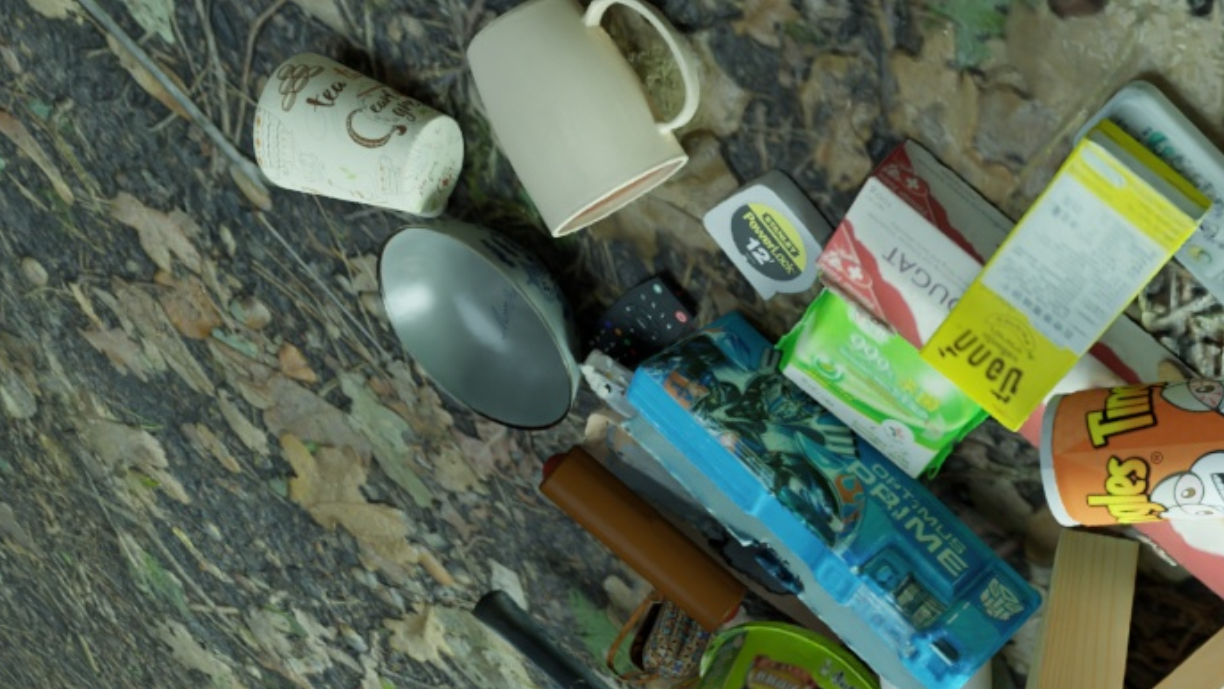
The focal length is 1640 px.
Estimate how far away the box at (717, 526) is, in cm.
101.3
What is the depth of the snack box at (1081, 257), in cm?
73.2
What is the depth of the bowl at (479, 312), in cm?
101.5
